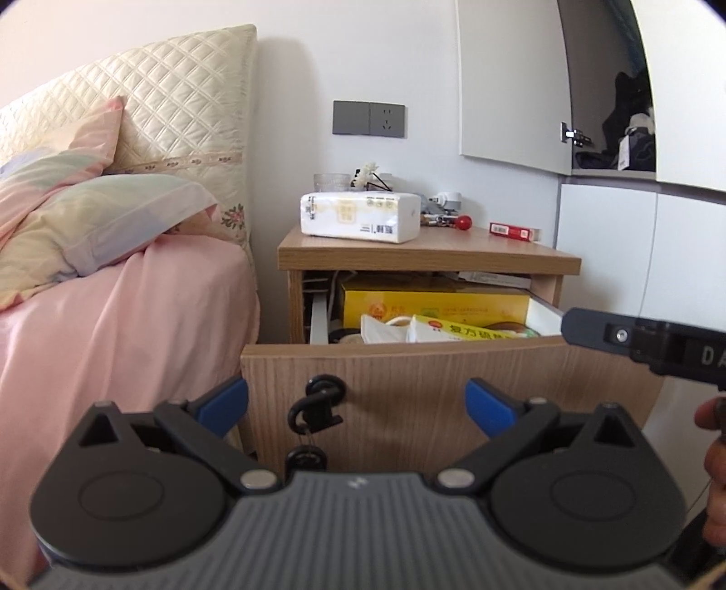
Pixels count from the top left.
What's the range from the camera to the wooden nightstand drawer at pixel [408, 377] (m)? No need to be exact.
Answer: 0.19 metres.
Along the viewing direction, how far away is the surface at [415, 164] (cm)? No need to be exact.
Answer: 76 centimetres.
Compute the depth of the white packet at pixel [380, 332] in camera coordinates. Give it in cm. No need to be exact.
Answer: 35 centimetres.
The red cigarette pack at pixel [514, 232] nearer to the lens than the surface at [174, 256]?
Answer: No.
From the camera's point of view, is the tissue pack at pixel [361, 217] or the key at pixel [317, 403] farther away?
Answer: The tissue pack.
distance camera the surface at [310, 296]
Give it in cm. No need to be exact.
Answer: 43 centimetres.
